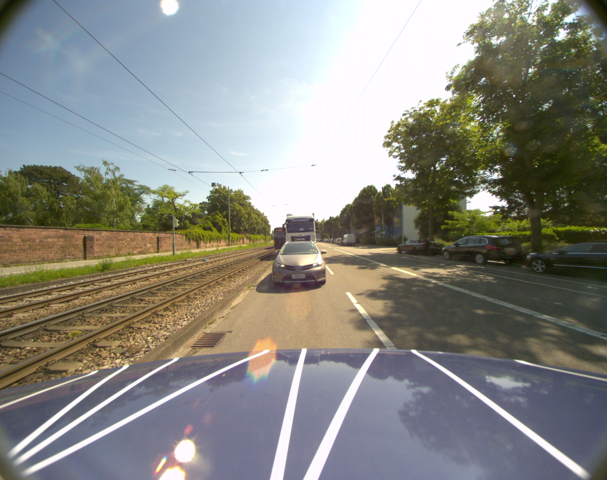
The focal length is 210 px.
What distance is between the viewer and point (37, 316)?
499 cm

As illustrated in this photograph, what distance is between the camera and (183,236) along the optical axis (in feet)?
83.1

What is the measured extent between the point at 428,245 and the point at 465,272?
27.9ft

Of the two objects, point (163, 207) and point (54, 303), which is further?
point (163, 207)

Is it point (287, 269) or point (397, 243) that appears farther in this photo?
point (397, 243)

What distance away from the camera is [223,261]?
16.1 meters

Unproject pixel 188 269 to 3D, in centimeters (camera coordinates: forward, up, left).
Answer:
(1146, -145, 627)

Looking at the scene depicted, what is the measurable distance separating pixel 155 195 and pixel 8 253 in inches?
1537

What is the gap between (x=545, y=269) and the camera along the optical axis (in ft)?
28.5

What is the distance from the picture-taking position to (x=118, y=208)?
3270 centimetres

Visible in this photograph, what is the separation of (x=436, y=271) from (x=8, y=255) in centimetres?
2070

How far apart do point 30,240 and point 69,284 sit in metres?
7.09

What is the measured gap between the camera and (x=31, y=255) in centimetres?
1133

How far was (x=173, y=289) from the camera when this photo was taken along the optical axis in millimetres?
7457

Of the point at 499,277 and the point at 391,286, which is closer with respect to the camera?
the point at 391,286

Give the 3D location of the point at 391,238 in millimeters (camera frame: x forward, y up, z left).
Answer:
(38420, 762, -15603)

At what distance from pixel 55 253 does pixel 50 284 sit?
7666 mm

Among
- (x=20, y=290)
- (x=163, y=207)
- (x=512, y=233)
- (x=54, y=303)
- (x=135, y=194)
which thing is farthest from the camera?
(x=135, y=194)

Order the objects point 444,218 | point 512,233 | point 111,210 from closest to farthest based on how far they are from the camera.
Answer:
point 512,233
point 444,218
point 111,210

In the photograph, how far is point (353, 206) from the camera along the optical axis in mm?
59178

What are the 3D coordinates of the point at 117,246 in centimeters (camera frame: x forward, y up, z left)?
(1648, -32, 1449)

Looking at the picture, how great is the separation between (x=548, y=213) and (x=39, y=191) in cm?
7310

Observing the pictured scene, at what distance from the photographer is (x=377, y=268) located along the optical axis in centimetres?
1070
